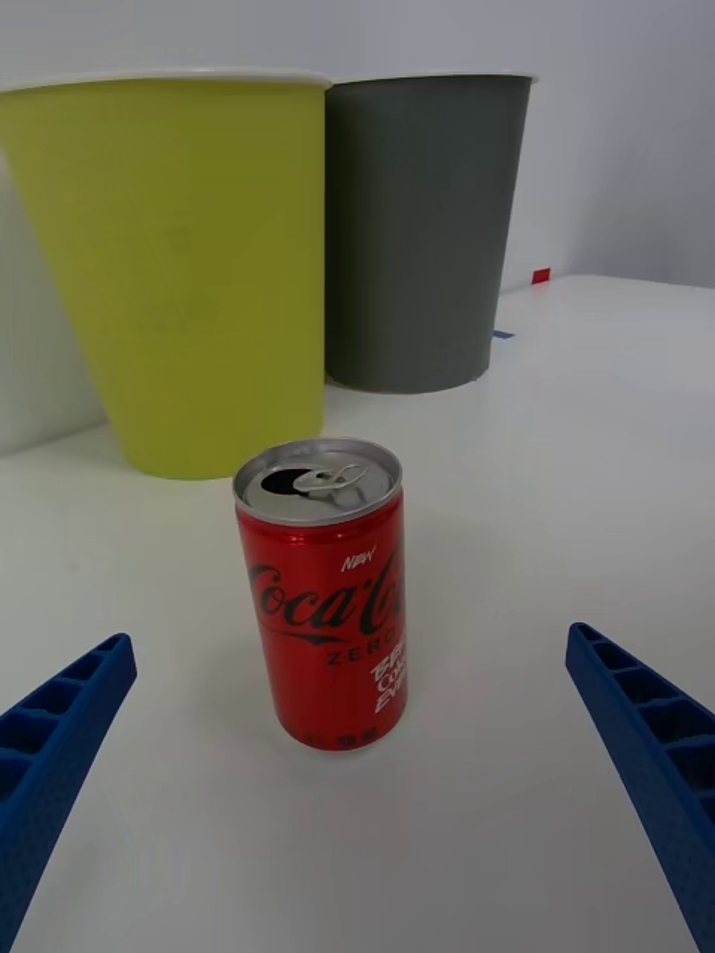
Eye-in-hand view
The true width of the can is 0.05 metres.
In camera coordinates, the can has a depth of 0.17 metres.
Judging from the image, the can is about 0.11 metres long.
